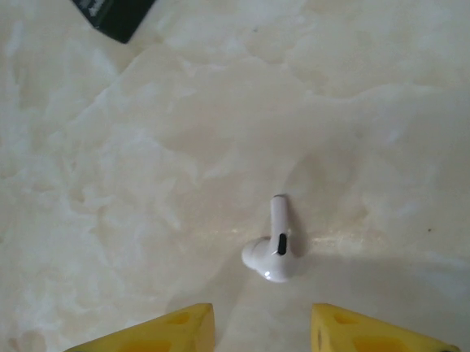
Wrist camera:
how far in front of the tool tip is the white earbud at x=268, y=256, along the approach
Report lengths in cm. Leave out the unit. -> 3
